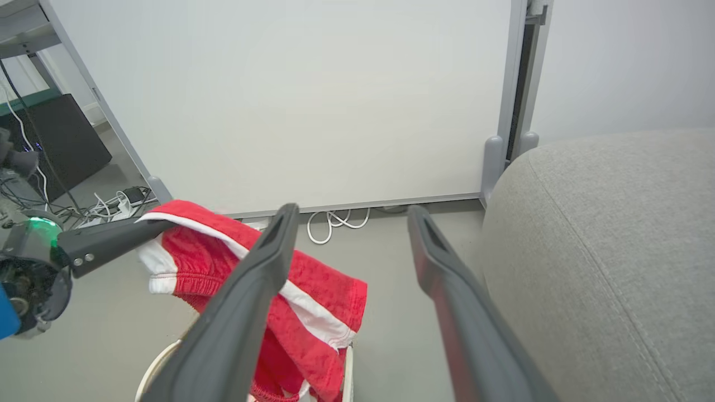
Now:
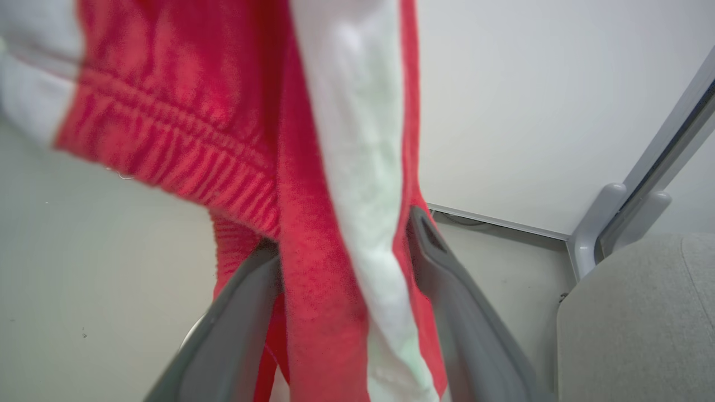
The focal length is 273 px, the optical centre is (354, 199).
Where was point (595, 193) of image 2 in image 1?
[482, 149]
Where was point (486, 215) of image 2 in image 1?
[409, 197]
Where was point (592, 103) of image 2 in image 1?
[447, 79]
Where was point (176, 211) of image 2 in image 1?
[116, 288]
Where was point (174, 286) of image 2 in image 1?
[128, 359]
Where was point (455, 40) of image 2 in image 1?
[326, 59]
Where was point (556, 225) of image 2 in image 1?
[466, 187]
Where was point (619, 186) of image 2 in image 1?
[496, 138]
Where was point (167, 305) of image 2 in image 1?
[125, 380]
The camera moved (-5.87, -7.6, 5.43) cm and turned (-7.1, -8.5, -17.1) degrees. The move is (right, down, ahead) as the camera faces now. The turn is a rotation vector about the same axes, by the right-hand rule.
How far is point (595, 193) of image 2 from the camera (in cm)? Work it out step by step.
In image 1: (482, 149)
Lens distortion: too large to triangulate
Estimated depth ≈ 55.1 cm
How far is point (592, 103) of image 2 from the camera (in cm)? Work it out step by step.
In image 1: (447, 79)
Lens distortion: too large to triangulate
Estimated depth ≈ 45.8 cm
